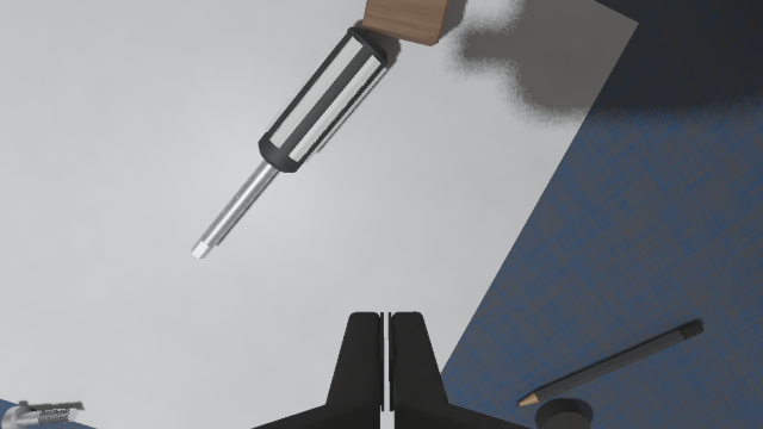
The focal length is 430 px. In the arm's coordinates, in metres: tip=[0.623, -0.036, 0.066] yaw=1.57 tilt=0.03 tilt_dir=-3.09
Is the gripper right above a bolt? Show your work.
Bolt: pixel (42, 416)
Where the gripper would land: (384, 171)
Offset right in the picture ~ -0.213 m
Offset up in the picture ~ -0.148 m
Picture right, in the arm's axes = (cos(yaw), sin(yaw)) = (cos(1.57), sin(1.57)) = (0.001, 1.000)
Picture up, in the arm's axes = (-sin(yaw), cos(yaw)) = (-1.000, 0.001)
Move = offset right * picture right + offset up * picture up = -0.213 * (0.001, 1.000) + (-0.148) * (-1.000, 0.001) = (0.148, -0.213) m
Goal = tip + move = (0.623, -0.036) + (0.148, -0.213) = (0.771, -0.249) m
Length of the move = sqrt(0.148**2 + (-0.213)**2) = 0.259 m
Lined up (within 0.02 m)? 0.259 >= 0.02, so no
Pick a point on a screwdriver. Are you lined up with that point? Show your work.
Screwdriver: pixel (306, 120)
Where the gripper would land: (384, 171)
Offset right in the picture ~ -0.034 m
Offset up in the picture ~ 0.029 m
Picture right, in the arm's axes = (cos(yaw), sin(yaw)) = (cos(1.57), sin(1.57)) = (0.001, 1.000)
Picture up, in the arm's axes = (-sin(yaw), cos(yaw)) = (-1.000, 0.001)
Move = offset right * picture right + offset up * picture up = -0.034 * (0.001, 1.000) + 0.029 * (-1.000, 0.001) = (-0.029, -0.034) m
Goal = tip + move = (0.623, -0.036) + (-0.029, -0.034) = (0.594, -0.070) m
Length of the move = sqrt((-0.029)**2 + (-0.034)**2) = 0.045 m
Lined up (within 0.02 m)? 0.045 >= 0.02, so no
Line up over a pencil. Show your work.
Pencil: pixel (614, 364)
Where the gripper would land: (384, 171)
Offset right in the picture ~ 0.136 m
Offset up in the picture ~ -0.118 m
Picture right, in the arm's axes = (cos(yaw), sin(yaw)) = (cos(1.57), sin(1.57)) = (0.001, 1.000)
Picture up, in the arm's axes = (-sin(yaw), cos(yaw)) = (-1.000, 0.001)
Move = offset right * picture right + offset up * picture up = 0.136 * (0.001, 1.000) + (-0.118) * (-1.000, 0.001) = (0.118, 0.136) m
Goal = tip + move = (0.623, -0.036) + (0.118, 0.136) = (0.741, 0.100) m
Length of the move = sqrt(0.118**2 + 0.136**2) = 0.180 m
Already lined up (within 0.02 m)? 0.180 >= 0.02, so no
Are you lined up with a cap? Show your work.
Cap: pixel (560, 415)
Where the gripper would land: (384, 171)
Offset right in the picture ~ 0.105 m
Offset up in the picture ~ -0.151 m
Picture right, in the arm's axes = (cos(yaw), sin(yaw)) = (cos(1.57), sin(1.57)) = (0.001, 1.000)
Picture up, in the arm's axes = (-sin(yaw), cos(yaw)) = (-1.000, 0.001)
Move = offset right * picture right + offset up * picture up = 0.105 * (0.001, 1.000) + (-0.151) * (-1.000, 0.001) = (0.151, 0.105) m
Goal = tip + move = (0.623, -0.036) + (0.151, 0.105) = (0.774, 0.069) m
Length of the move = sqrt(0.151**2 + 0.105**2) = 0.184 m
Lined up (within 0.02 m)? 0.184 >= 0.02, so no
